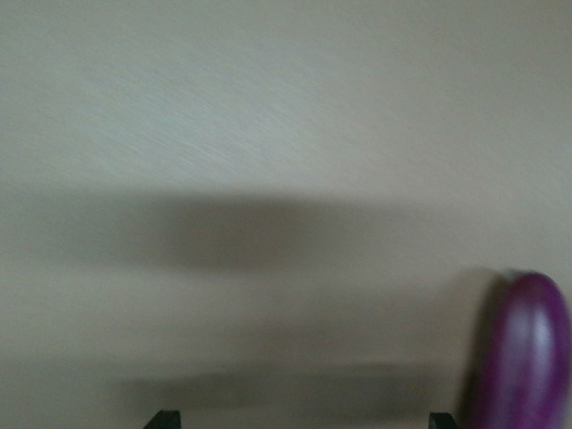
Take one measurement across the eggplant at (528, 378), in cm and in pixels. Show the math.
True size ≈ 3.8 cm
Endpoints: (481, 367), (570, 389)
Apparent size = √((570 − 481)² + (389 − 367)²) = 92 px
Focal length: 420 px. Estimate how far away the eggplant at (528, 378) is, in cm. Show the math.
Distance from the camera = focal length × true size ÷ apparent size = 420 × 3.8 ÷ 92 = 17.3 cm
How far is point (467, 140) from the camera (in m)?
0.187
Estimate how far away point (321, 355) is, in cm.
19.2
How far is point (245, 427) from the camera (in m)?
0.193
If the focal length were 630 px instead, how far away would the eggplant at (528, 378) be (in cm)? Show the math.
Distance from the camera = focal length × true size ÷ apparent size = 630 × 3.8 ÷ 92 = 26.0 cm
